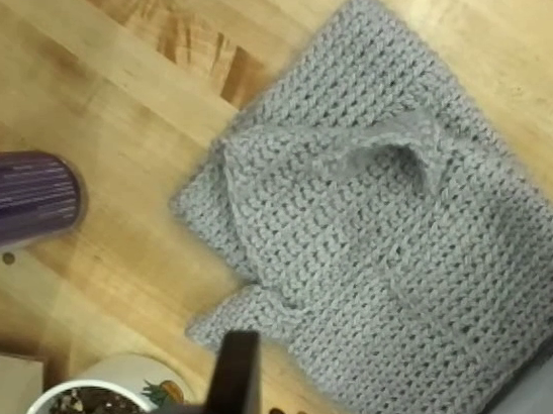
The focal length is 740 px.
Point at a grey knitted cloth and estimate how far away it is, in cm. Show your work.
Position in the image: (362, 200)
Endpoints: (235, 119), (505, 381)
Size in the image = √((505 - 235)² + (381 - 119)²) = 376 px
Real size ≈ 18.5 cm
Distance from the camera = focal length × real size / size in the image = 740 × 18.5 / 376 = 36.4 cm
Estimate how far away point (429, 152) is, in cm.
32.4
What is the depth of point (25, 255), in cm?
41.5
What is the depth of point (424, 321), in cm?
35.8
